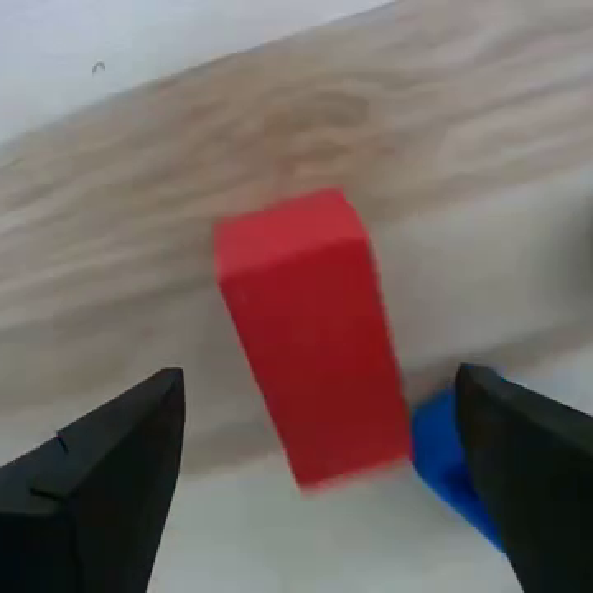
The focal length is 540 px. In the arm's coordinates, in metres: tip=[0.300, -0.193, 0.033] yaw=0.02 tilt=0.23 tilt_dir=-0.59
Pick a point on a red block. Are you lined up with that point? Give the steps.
Red block: pixel (312, 336)
Where the gripper would land: (316, 393)
Gap right in the picture ~ -0.001 m
Gap up in the picture ~ 0.014 m
Picture right, in the arm's axes = (cos(yaw), sin(yaw)) = (cos(0.02), sin(0.02)) = (1.000, 0.020)
Picture up, in the arm's axes = (-sin(yaw), cos(yaw)) = (-0.020, 1.000)
Move = gap right * picture right + gap up * picture up = -0.001 * (1.000, 0.020) + 0.014 * (-0.020, 1.000) = (-0.001, 0.014) m
New position = tip + move = (0.300, -0.193) + (-0.001, 0.014) = (0.299, -0.179) m
Distance to move = sqrt((-0.001)**2 + 0.014**2) = 0.014 m
Lined up (within 0.02 m)? 0.014 < 0.02, so yes
